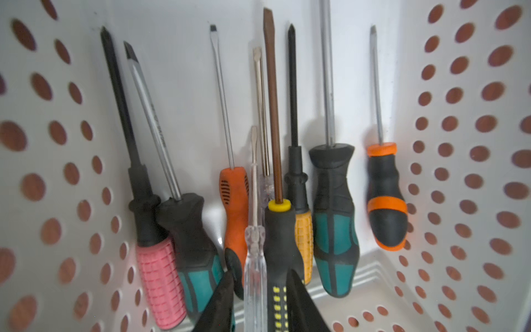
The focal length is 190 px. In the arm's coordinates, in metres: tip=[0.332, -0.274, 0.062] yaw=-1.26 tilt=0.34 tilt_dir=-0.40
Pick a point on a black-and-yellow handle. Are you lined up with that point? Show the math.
Black-and-yellow handle: pixel (280, 244)
Going straight down, the gripper lands at: (255, 265)
Gap right in the picture ≈ 0.015 m
Gap up in the picture ≈ 0.008 m
Picture right, in the arm's axes = (cos(yaw), sin(yaw)) = (cos(-1.26), sin(-1.26)) = (0.306, -0.952)
Picture up, in the arm's axes = (-sin(yaw), cos(yaw)) = (0.952, 0.306)
Move = gap right * picture right + gap up * picture up = 0.015 * (0.306, -0.952) + 0.008 * (0.952, 0.306) = (0.012, -0.012) m
New position = tip + move = (0.332, -0.274) + (0.012, -0.012) = (0.344, -0.286) m
Distance to move = sqrt(0.012^2 + (-0.012)^2) = 0.017 m
Lined up (within 0.02 m)? 0.017 < 0.02, so yes
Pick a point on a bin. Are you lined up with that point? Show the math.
Bin: pixel (460, 144)
Going straight down, the gripper lands at: (255, 265)
Gap right in the picture ≈ 0.115 m
Gap up in the picture ≈ 0.062 m
Picture right, in the arm's axes = (cos(yaw), sin(yaw)) = (cos(-1.26), sin(-1.26)) = (0.306, -0.952)
Picture up, in the arm's axes = (-sin(yaw), cos(yaw)) = (0.952, 0.306)
Move = gap right * picture right + gap up * picture up = 0.115 * (0.306, -0.952) + 0.062 * (0.952, 0.306) = (0.094, -0.091) m
New position = tip + move = (0.332, -0.274) + (0.094, -0.091) = (0.426, -0.365) m
Distance to move = sqrt(0.094^2 + (-0.091)^2) = 0.131 m
Lined up (within 0.02 m)? 0.131 >= 0.02, so no
